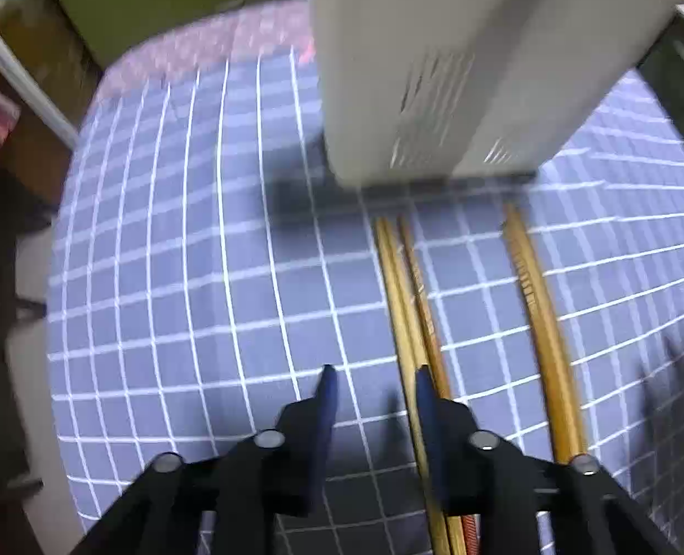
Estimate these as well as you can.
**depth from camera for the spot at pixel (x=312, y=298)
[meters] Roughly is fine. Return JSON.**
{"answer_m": 0.17}

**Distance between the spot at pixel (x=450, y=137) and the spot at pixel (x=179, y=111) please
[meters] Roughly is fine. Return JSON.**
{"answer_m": 0.20}

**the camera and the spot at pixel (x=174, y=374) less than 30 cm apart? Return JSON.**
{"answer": true}

